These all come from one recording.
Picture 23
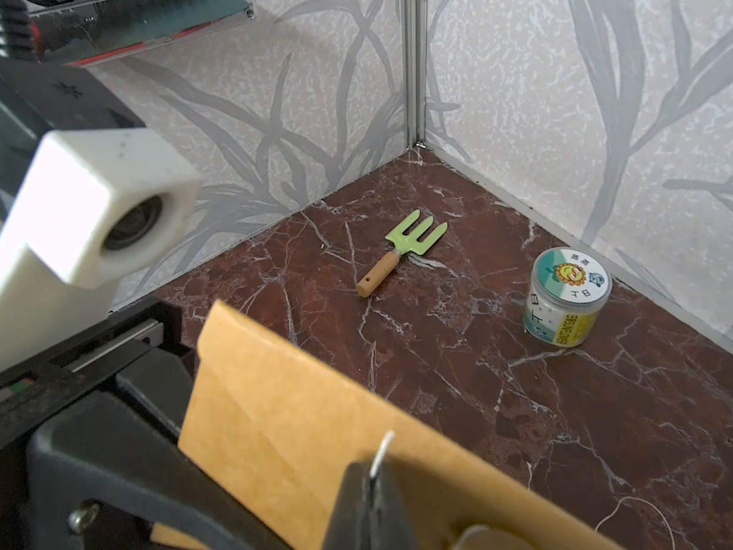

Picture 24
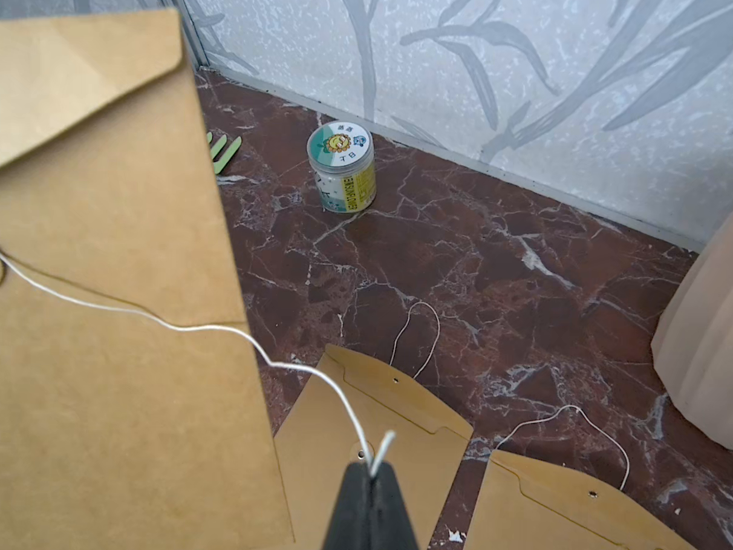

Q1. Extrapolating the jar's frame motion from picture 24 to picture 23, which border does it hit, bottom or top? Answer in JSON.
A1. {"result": "bottom"}

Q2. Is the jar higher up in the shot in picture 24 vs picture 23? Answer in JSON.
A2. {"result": "yes"}

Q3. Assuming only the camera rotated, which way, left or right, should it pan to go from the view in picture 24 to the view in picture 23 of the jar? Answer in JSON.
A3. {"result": "left"}

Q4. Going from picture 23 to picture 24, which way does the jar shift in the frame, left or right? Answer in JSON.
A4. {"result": "left"}

